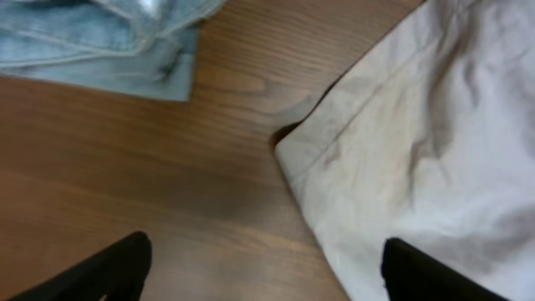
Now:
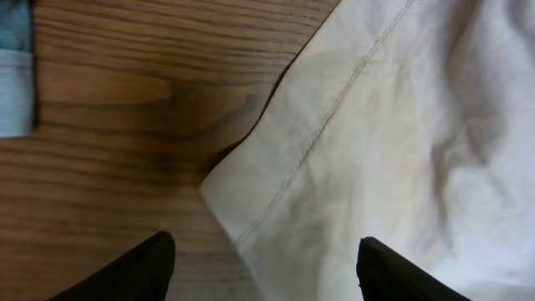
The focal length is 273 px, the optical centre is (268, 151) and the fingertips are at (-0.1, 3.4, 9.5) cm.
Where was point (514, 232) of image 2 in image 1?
[451, 201]
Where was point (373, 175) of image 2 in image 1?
[373, 155]
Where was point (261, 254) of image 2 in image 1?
[305, 186]
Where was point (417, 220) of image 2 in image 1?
[395, 187]
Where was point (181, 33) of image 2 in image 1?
[276, 54]
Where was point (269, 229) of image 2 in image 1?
[311, 173]
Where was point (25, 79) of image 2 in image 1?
[191, 69]
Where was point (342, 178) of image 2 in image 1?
[356, 153]
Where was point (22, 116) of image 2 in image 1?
[187, 90]
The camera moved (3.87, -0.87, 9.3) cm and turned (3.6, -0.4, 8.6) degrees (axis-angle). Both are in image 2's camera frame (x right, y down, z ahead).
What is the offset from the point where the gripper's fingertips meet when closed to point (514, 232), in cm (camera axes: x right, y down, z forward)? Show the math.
Match in image 1: (451, 201)
Lens distortion: small
Without the rotation = (451, 201) rotated by (-3.6, 0.4, -8.6) degrees = (463, 190)
Parallax in x = 463 - 514 = -51 px
Pixels from centre = 463 - 268 = 195 px
Depth = (focal length · move right - pixels from centre · move ahead) / parallax = (273 · 3.87 - 195 · 9.3) / (-51) = (1056.51 - 1813.5) / (-51) = -756.99 / (-51) = 14.8 cm
Right of the camera ≈ 13.6 cm
Down from the camera ≈ 4.4 cm
Offset = (right, down, depth) - fingertips = (13.6, 4.4, 14.8) - (-0.1, 3.4, 9.5) = (13.7, 1.0, 5.3) cm
Would the fingertips close on that exact spot? no
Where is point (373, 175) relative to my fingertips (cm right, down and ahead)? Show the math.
Match in image 1: (373, 155)
Lens distortion: small
Without the rotation = (373, 155) rotated by (-3.6, 0.4, -8.6) degrees = (376, 156)
Parallax in y = 156 - 175 = -19 px
Pixels from centre = 156 - 151 = 5 px
Depth = (focal length · move down - pixels from centre · move ahead) / parallax = (273 · (-0.87) - 5 · 9.3) / (-19) = (-237.51 - 46.5) / (-19) = -284.01 / (-19) = 14.9 cm
Right of the camera = (x - centre x) · depth / focal length = (373 - 268) · 14.9 / 273 = 5.7 cm
Down from the camera = (y - centre y) · depth / focal length = (175 - 151) · 14.9 / 273 = 1.3 cm
Offset = (right, down, depth) - fingertips = (5.7, 1.3, 14.9) - (-0.1, 3.4, 9.5) = (5.8, -2.1, 5.4) cm
Would the fingertips close on that exact spot? no
